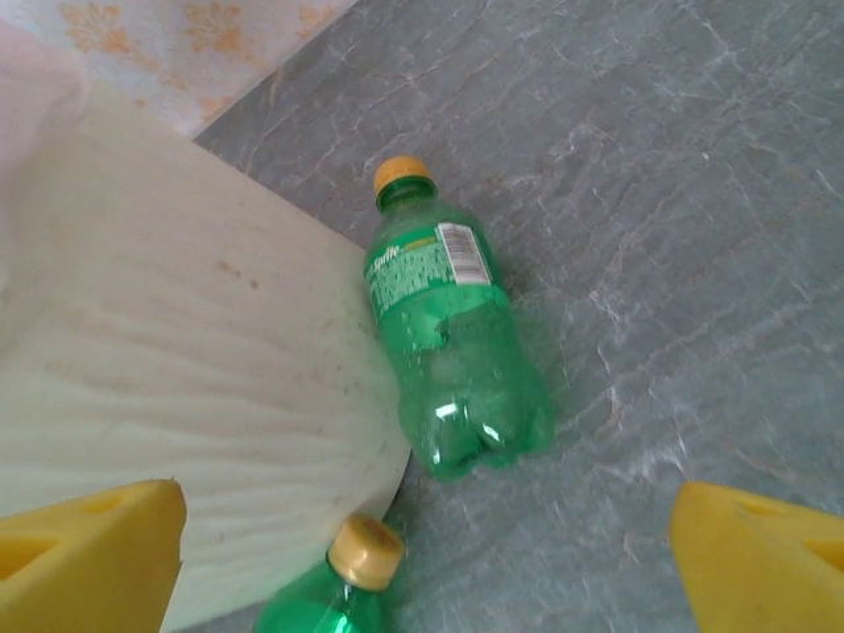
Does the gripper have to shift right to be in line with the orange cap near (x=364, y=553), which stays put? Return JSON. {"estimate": false}
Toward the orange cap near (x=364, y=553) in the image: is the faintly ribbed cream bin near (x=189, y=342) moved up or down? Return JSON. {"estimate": "down"}
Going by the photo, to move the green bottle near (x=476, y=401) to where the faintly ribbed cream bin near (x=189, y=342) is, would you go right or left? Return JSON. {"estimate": "left"}
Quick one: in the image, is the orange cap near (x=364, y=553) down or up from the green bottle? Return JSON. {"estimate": "down"}
